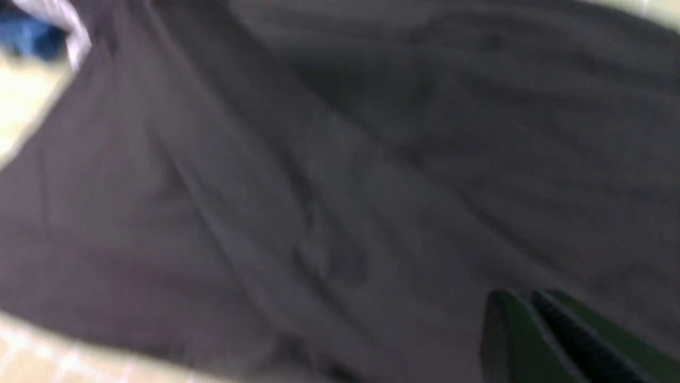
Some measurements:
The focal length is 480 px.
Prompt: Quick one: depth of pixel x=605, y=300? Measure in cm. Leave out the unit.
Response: 32.7

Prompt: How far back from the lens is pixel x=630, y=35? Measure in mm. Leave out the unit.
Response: 445

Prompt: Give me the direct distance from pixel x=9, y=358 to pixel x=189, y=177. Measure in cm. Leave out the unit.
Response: 20.0

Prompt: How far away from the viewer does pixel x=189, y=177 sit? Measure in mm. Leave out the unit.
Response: 445

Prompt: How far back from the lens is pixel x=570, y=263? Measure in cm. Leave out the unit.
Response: 34.5

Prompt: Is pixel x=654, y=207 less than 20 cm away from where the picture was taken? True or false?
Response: False.

